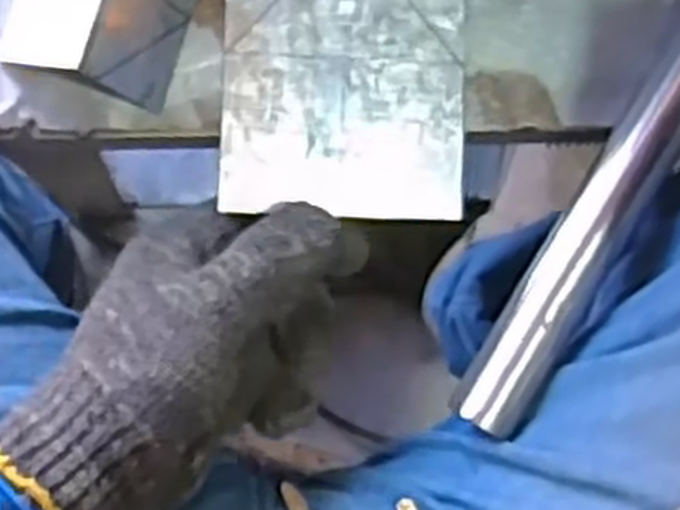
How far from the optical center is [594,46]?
0.441 meters

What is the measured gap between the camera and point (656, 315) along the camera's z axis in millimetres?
402

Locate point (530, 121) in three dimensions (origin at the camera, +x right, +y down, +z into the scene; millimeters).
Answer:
(72, -52, 436)

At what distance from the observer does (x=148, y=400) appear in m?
0.367

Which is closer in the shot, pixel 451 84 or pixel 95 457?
pixel 95 457

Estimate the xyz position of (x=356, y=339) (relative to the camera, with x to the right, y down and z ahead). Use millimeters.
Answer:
(13, 72, 965)

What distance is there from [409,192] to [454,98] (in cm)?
4.0

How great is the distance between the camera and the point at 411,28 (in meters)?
0.427

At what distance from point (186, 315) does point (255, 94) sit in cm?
9.6

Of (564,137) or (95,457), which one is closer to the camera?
(95,457)

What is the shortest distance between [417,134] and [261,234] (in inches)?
3.05

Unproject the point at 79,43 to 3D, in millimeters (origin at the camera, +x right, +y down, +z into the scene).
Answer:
(-92, -75, 383)

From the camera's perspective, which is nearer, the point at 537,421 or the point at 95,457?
the point at 95,457

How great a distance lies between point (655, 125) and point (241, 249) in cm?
16.0

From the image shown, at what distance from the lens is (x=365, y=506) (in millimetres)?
430

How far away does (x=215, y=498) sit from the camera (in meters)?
0.439

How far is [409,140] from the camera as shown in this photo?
1.402ft

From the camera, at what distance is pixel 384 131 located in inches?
16.78

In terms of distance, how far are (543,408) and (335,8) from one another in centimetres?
16.7

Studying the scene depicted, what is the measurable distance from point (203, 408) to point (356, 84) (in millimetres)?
137

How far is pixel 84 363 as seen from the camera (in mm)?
374
